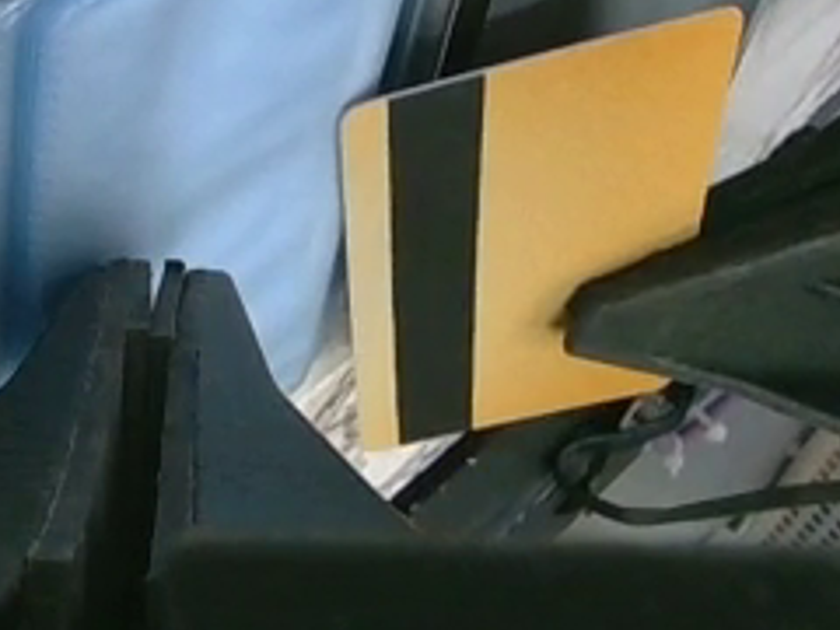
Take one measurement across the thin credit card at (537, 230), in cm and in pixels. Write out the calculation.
Real size ~ 5.4 cm
Edges: (349, 270), (702, 197)
Apparent size = sqrt((702 - 349)**2 + (270 - 197)**2) = 360 px
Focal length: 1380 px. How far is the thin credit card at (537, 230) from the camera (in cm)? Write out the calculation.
Depth = focal length * real size / apparent size = 1380 * 5.4 / 360 = 20.7 cm
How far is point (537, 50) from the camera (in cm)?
18.7
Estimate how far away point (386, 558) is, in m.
0.033
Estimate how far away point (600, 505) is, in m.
0.453
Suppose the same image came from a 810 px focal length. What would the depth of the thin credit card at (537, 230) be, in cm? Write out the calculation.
Depth = focal length * real size / apparent size = 810 * 5.4 / 360 = 12.2 cm
